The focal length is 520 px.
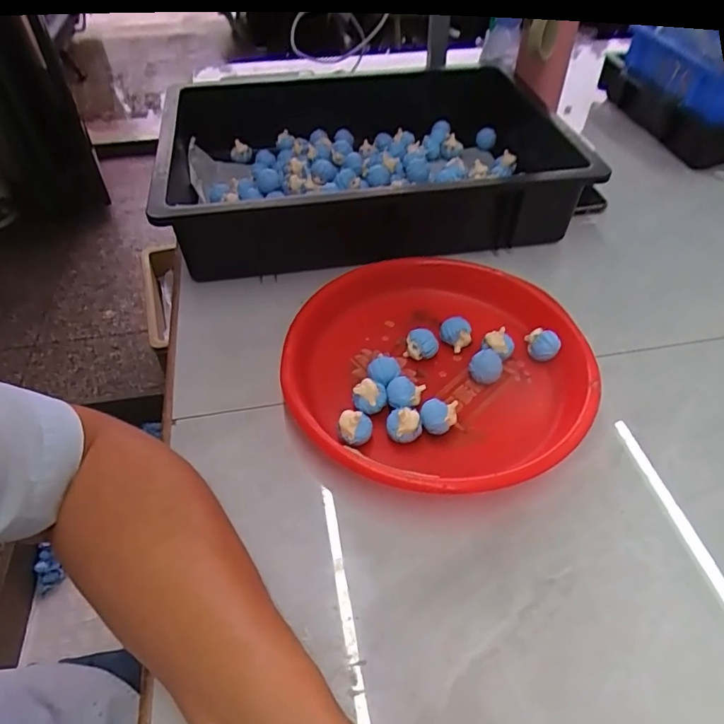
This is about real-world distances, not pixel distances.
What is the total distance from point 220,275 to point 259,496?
0.822 ft

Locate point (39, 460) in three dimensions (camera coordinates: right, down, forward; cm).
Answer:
(-18.2, 5.6, 29.5)

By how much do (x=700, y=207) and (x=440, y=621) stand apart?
590 mm

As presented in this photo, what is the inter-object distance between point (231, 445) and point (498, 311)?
272 millimetres

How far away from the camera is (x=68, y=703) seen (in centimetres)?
43.7

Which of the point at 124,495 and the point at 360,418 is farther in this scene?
the point at 360,418

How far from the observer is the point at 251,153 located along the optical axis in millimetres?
700

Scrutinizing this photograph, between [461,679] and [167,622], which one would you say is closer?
[167,622]

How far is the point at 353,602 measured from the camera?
1.104 ft

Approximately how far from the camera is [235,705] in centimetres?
23.9

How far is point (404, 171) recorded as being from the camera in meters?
0.63

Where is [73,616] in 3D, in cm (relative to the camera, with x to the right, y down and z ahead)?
(-56.3, 49.7, 102.1)

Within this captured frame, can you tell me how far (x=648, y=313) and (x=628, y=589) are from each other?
28.7cm

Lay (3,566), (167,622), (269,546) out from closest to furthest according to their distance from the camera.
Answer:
(167,622), (269,546), (3,566)

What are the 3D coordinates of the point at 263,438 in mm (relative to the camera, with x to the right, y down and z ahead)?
(-79, 61, 419)

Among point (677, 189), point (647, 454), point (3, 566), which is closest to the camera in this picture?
point (647, 454)

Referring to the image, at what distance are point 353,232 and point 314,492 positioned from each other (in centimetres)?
26.7

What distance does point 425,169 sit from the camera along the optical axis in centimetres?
61.5

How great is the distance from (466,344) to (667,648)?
0.26 meters

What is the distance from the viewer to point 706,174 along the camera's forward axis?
0.69m

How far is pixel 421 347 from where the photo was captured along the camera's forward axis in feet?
1.49

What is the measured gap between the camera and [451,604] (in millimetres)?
335

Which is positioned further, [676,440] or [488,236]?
[488,236]
